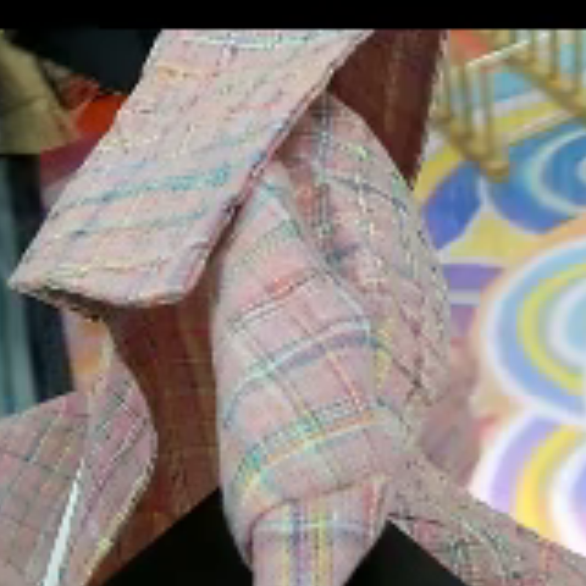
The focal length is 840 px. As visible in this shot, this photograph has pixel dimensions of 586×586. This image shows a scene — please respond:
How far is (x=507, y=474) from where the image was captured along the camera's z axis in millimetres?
497

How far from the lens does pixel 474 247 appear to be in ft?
2.211

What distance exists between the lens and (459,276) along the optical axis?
650 mm

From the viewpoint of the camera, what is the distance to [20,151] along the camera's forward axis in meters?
1.011

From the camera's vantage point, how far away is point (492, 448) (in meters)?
0.515

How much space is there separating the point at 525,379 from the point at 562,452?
0.066 meters

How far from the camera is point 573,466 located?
19.37 inches

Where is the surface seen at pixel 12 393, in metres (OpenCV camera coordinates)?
(-0.224, 0.080, 0.663)

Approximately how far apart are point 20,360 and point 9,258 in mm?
175

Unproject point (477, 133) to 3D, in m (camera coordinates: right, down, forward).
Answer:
(0.171, -0.146, 0.798)

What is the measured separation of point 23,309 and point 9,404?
128mm

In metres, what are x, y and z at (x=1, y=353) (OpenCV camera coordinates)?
(-0.249, 0.051, 0.712)

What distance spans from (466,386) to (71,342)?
1.083ft

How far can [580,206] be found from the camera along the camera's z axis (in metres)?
0.677

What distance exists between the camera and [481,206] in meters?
0.711

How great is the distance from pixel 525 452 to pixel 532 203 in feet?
0.848

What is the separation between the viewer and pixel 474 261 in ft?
2.165

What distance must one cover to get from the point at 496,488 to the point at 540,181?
319 millimetres
